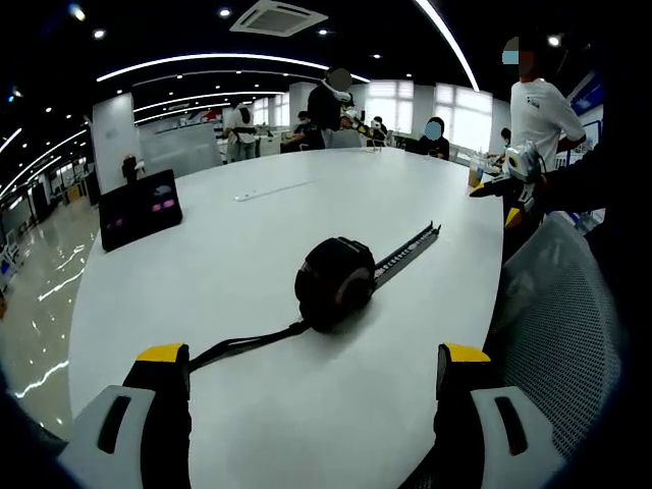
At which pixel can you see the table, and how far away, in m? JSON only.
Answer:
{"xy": [341, 178], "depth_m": 0.740}

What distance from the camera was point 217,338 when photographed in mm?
202

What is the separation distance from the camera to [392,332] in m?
0.22

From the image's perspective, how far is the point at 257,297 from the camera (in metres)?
0.26

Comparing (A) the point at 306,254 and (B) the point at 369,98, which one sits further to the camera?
(B) the point at 369,98

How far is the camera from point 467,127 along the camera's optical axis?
3.85m

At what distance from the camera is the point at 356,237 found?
0.39 metres

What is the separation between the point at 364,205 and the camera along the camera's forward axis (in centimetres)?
52.5

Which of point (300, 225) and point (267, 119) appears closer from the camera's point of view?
point (300, 225)

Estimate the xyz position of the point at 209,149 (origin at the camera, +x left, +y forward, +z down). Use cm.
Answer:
(62.7, 99.9, -55.2)

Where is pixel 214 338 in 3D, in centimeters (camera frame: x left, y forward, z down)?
(11.7, 20.1, 9.9)

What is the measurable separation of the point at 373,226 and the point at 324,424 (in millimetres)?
364

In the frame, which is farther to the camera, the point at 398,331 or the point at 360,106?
the point at 360,106

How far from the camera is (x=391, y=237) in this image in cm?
39.3

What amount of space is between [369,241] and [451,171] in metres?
1.17

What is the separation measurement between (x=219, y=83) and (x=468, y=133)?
22.539ft

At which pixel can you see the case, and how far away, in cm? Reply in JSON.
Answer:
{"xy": [334, 282], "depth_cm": 18.1}

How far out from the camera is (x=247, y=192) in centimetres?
60.9

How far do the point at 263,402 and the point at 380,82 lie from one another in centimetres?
723.8
